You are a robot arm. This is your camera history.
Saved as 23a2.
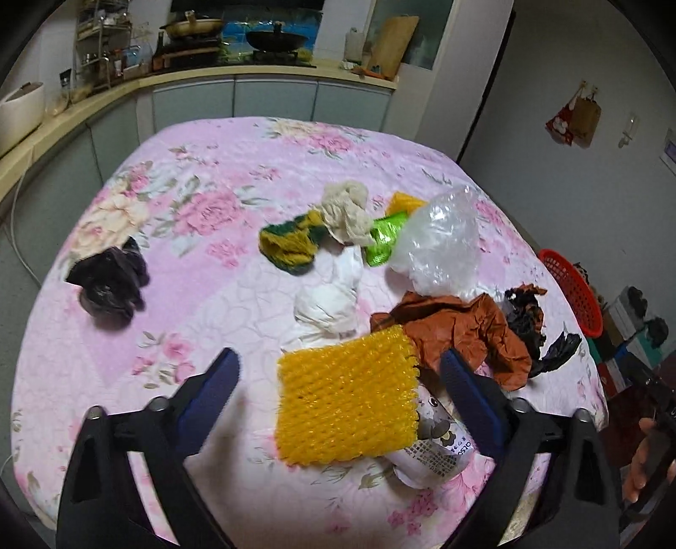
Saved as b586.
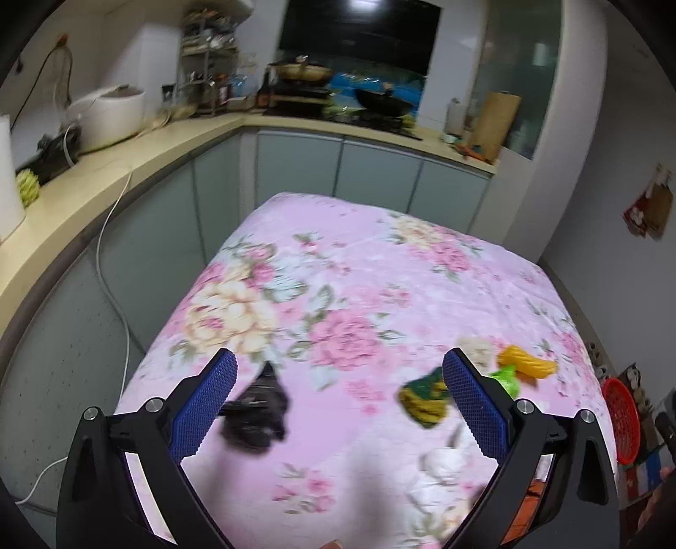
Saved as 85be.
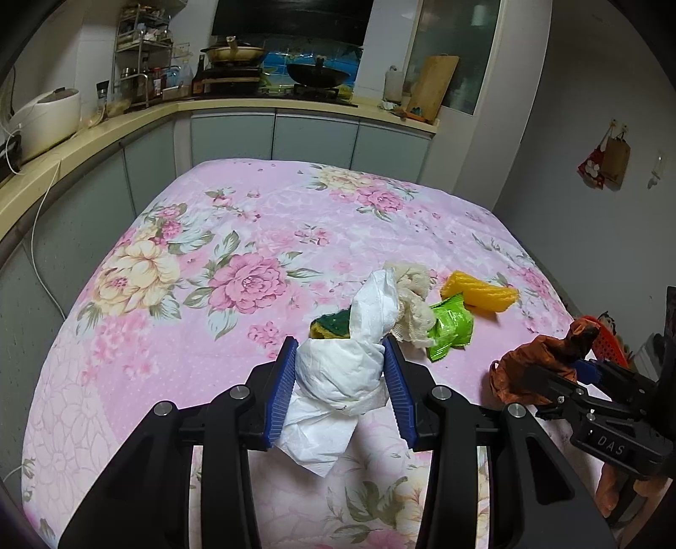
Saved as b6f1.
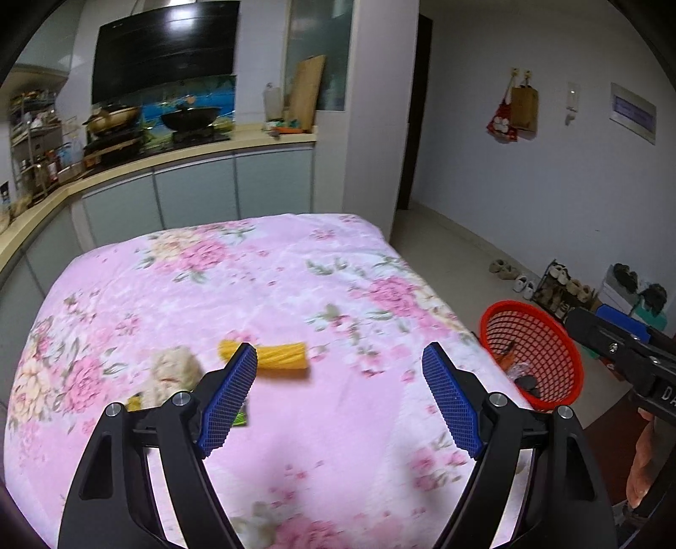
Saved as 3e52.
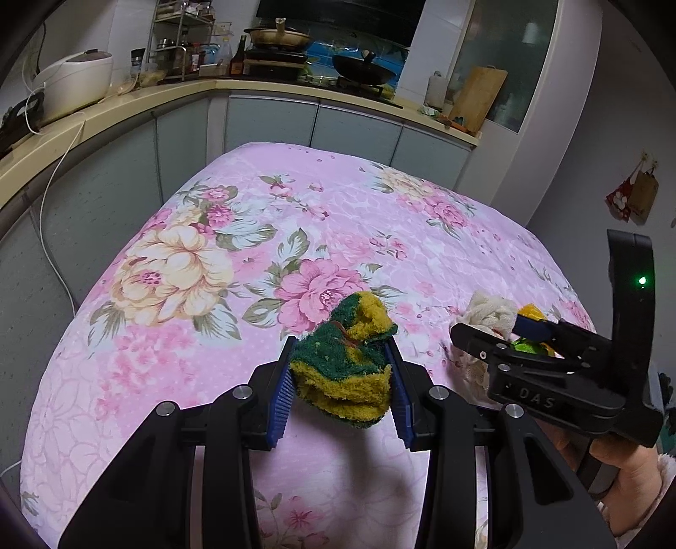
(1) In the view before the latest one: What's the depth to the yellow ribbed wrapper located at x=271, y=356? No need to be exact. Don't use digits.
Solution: Eight inches.
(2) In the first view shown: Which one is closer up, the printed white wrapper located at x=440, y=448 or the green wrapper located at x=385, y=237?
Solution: The printed white wrapper.
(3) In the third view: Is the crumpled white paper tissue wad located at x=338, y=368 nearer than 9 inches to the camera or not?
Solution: Yes.
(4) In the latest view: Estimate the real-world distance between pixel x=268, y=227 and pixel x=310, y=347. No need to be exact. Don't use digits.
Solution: Six inches.
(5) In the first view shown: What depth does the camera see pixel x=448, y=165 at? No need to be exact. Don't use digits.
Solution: Nineteen inches.
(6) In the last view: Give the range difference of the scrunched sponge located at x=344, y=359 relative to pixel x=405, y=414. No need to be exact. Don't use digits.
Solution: One inch.
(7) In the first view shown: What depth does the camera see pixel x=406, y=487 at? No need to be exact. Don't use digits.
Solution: Five inches.
